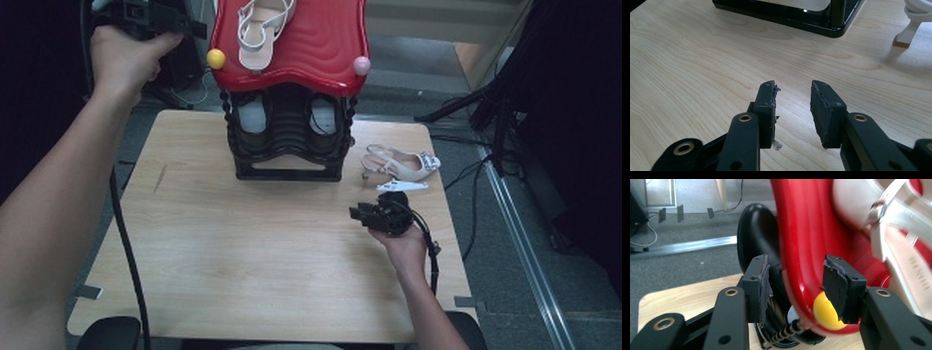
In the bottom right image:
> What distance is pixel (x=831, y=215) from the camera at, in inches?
7.5 in
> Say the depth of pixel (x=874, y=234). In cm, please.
12.7 cm
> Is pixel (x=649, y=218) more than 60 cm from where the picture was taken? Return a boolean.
true
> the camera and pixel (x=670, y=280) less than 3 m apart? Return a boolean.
true
